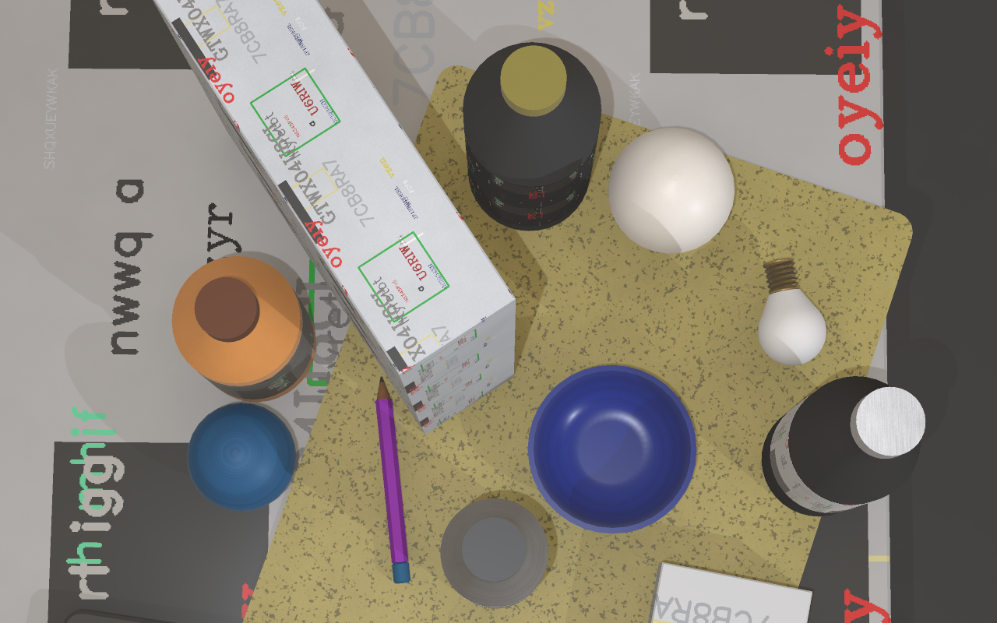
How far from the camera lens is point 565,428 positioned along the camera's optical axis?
3.912 feet

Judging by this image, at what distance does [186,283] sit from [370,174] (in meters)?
0.22

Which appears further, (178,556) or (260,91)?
(178,556)

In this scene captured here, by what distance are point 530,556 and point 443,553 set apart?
0.04m

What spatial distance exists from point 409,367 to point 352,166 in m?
0.09

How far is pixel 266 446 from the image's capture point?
114.7 centimetres

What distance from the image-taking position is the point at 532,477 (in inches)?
47.03

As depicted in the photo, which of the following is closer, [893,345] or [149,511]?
[149,511]

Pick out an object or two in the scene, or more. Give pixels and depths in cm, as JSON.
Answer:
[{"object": "ball", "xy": [241, 457], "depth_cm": 114.2}, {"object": "bowl", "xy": [612, 449], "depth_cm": 119.2}]

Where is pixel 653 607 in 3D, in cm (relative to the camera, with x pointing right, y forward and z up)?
(8.0, 116.3, -15.4)

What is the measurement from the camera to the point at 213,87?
927 mm

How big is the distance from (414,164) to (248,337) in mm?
201

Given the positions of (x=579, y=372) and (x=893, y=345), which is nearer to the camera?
(x=579, y=372)

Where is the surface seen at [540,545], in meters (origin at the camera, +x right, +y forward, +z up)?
(0.021, 1.083, -0.113)

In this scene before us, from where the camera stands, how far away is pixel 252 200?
3.995 feet

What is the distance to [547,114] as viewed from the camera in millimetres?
1032

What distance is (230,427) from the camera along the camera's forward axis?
3.763ft

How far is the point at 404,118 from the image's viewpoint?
1.22m
